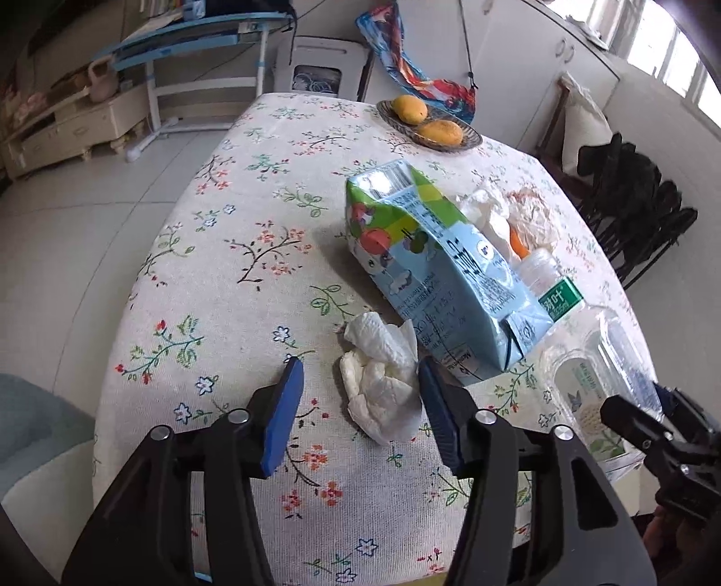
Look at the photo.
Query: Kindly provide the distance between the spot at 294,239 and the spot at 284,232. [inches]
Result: Roughly 0.4in.
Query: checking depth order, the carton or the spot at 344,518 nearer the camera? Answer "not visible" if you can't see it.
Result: The spot at 344,518 is the nearer one.
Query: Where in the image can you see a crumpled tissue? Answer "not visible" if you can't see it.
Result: 383,388
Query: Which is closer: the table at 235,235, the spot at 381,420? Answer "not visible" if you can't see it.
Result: The spot at 381,420, it seems.
